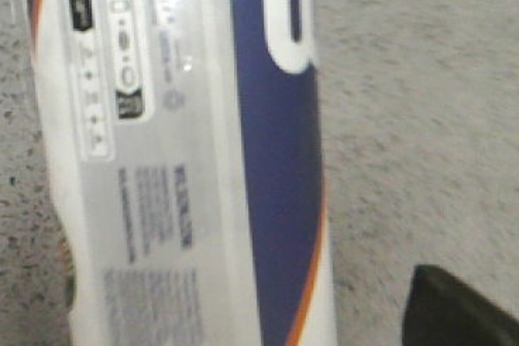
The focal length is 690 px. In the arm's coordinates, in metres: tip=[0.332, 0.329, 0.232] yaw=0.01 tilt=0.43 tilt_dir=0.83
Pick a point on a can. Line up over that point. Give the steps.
Can: pixel (181, 163)
Going straight down, the gripper lands at: (193, 322)
Gap right in the image: about -0.005 m
Gap up in the image: about 0.028 m
Image right, in the arm's axes = (cos(yaw), sin(yaw)) = (cos(0.01), sin(0.01)) = (1.000, 0.010)
Image up, in the arm's axes = (-sin(yaw), cos(yaw)) = (-0.010, 1.000)
Move = gap right * image right + gap up * image up = -0.005 * (1.000, 0.010) + 0.028 * (-0.010, 1.000) = (-0.005, 0.028) m
Target = tip + move = (0.332, 0.329) + (-0.005, 0.028) = (0.327, 0.357) m
Distance to move = sqrt((-0.005)^2 + 0.028^2) = 0.028 m
Lined up already (within 0.02 m)? 0.028 >= 0.02, so no
